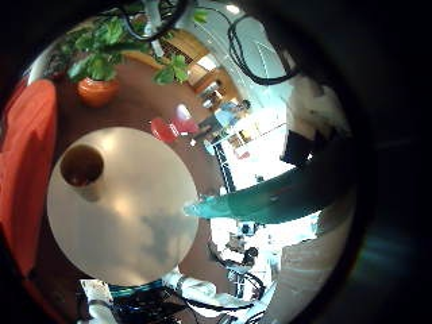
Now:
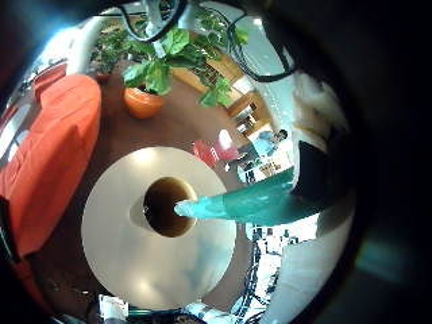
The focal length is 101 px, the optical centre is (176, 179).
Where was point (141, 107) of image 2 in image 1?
[96, 96]
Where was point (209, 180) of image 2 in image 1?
[160, 152]
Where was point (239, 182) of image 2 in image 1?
[208, 156]
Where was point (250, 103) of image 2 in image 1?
[215, 79]
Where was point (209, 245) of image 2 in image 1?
[168, 212]
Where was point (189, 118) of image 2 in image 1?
[149, 98]
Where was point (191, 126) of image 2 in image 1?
[151, 105]
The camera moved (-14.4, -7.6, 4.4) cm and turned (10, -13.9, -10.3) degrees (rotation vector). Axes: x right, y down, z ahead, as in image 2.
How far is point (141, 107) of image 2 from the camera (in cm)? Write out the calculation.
In image 1: (96, 96)
Lens distortion: too large to triangulate
Estimated depth ≈ 121.7 cm
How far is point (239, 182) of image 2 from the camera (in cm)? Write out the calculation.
In image 1: (208, 156)
Lens distortion: too large to triangulate
Estimated depth ≈ 267.7 cm
